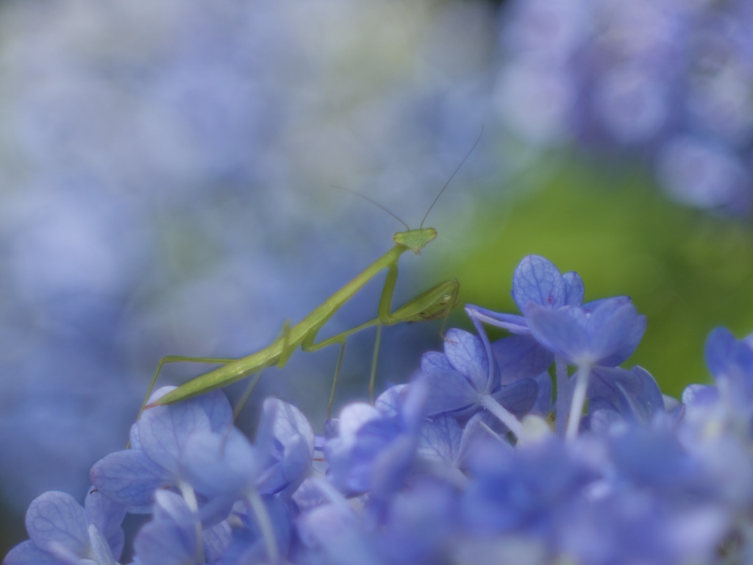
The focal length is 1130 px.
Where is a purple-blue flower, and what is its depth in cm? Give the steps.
Position in the image: (474, 381)
Edges: (421, 365), (534, 401)
Size in pixels = sqrt((534 - 421)^2 + (401 - 365)^2) = 119 px
True size: about 2.4 cm
Distance from the camera = focal length * true size / size in pixels = 1130 * 2.4 / 119 = 22.8 cm
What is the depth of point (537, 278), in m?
0.235
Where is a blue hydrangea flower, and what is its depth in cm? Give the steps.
Position in the image: (160, 450)
Edges: (107, 496), (223, 395)
Size in pixels = sqrt((223 - 107)^2 + (496 - 395)^2) = 154 px
True size: about 3.0 cm
Distance from the camera = focal length * true size / size in pixels = 1130 * 3.0 / 154 = 22.0 cm
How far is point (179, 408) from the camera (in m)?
0.227
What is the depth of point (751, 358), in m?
0.199
